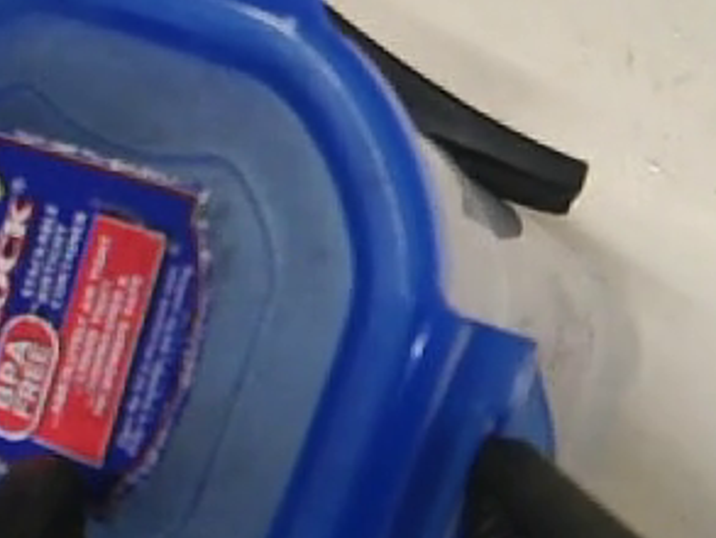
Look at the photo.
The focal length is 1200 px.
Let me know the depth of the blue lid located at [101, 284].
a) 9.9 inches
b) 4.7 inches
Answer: b
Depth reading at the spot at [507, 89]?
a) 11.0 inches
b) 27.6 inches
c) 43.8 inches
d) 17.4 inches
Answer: a
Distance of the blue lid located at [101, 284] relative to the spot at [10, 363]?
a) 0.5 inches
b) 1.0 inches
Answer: a
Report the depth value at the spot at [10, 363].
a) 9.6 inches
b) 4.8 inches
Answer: b
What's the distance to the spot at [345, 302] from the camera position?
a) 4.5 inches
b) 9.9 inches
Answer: a
